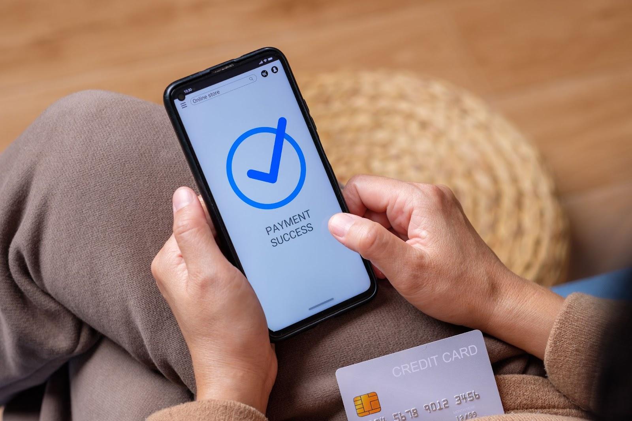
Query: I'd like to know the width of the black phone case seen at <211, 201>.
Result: 7.4 cm.
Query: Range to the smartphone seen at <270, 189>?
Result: 49.7 cm.
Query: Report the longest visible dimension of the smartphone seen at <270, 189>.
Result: 16.1 cm.
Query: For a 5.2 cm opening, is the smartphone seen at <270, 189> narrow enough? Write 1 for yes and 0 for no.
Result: 0
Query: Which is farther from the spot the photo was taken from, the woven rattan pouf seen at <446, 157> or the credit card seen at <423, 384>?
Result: The woven rattan pouf.
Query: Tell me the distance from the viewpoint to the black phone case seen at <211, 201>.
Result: 48.5 cm.
